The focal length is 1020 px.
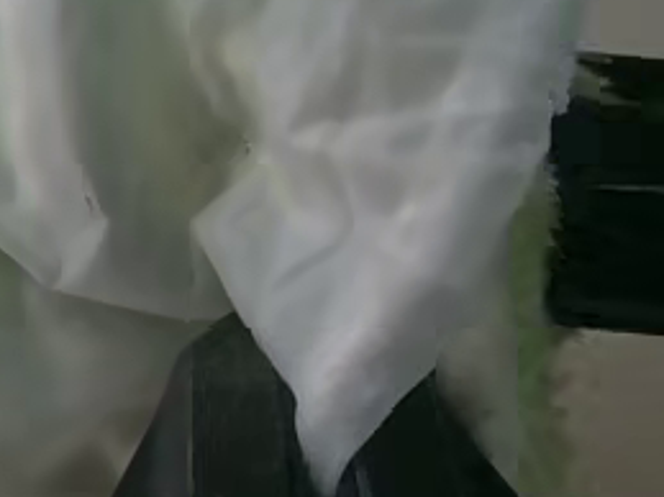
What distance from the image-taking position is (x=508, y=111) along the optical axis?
7.2 centimetres

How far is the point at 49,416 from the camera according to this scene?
9.5 cm

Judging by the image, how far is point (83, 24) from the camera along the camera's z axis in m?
0.081

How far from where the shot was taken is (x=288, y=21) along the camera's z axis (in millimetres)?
78

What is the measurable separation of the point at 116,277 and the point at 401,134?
2.7cm

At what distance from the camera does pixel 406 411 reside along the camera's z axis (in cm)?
6.8

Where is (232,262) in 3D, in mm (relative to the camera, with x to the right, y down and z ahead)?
(-8, 1, 76)

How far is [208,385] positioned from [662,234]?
0.062m

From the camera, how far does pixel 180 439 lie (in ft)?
0.218

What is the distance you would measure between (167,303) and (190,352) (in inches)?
0.59

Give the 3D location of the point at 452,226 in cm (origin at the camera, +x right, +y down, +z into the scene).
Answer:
(0.8, -0.1, 6.9)

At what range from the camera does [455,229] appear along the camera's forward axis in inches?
2.73

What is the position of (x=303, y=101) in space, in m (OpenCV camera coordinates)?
(-0.002, -0.011, 0.076)

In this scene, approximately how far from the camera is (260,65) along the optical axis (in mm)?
79

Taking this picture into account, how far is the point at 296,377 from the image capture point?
70 mm
